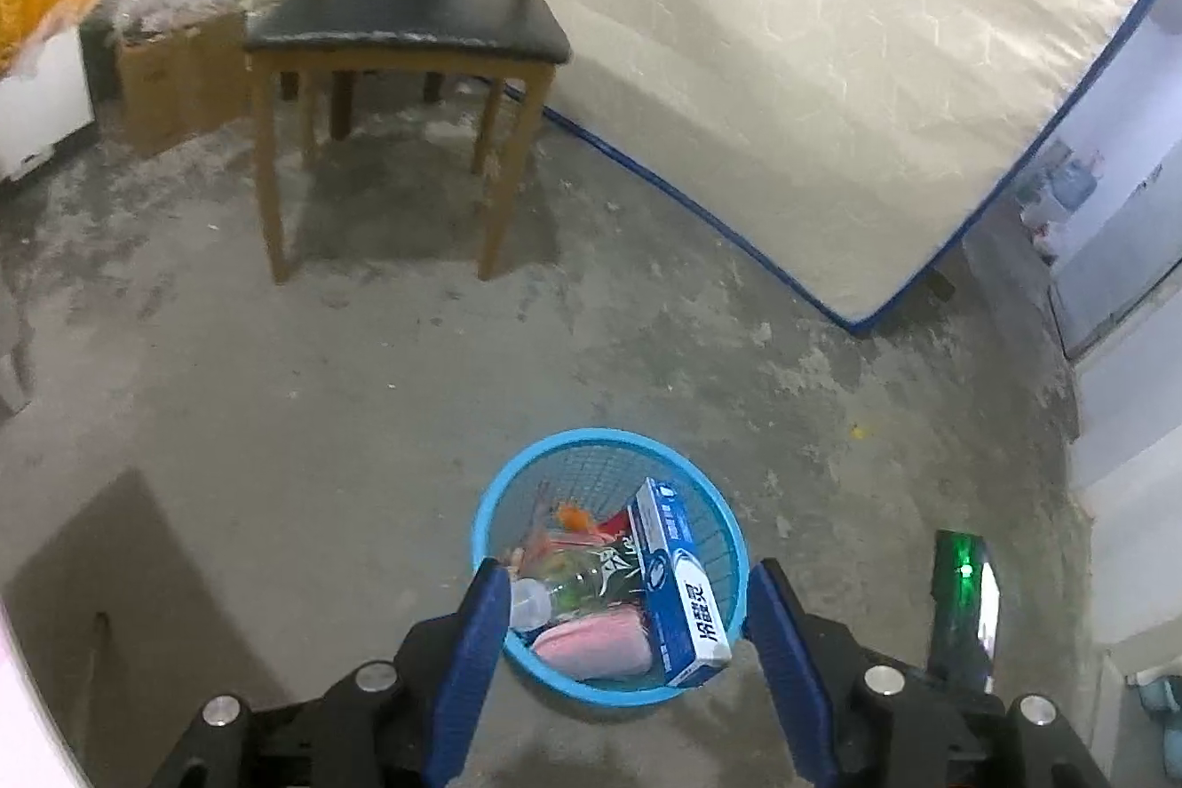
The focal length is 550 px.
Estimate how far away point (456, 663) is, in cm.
8.2
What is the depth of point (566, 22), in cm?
97.9
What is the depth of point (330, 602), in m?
0.530
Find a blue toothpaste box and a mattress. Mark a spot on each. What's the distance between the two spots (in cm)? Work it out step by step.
Blue toothpaste box: pixel (683, 612), depth ~ 41.6 cm
Mattress: pixel (831, 38), depth ~ 75.9 cm
Gap in the image plane ~ 95.0 cm
Depth gap = 75.9 - 41.6 = 34.3 cm
Straight-line distance = sqrt(gap in the image plane**2 + depth gap**2) = sqrt(95.0**2 + 34.3**2) = 101.0 cm
